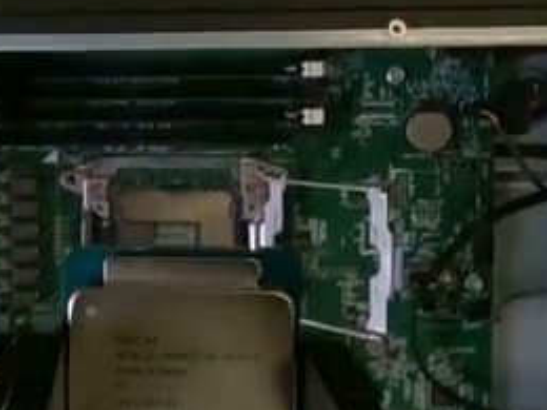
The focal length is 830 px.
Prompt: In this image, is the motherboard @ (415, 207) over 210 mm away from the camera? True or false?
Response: True.

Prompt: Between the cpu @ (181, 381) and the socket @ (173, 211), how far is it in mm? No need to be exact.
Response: 234 mm.

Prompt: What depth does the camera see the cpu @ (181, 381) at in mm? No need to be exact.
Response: 145 mm.

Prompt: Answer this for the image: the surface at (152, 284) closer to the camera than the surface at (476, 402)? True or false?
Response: True.

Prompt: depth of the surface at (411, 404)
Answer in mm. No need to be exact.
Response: 408 mm.

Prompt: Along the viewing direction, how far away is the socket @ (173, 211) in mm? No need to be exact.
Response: 375 mm.

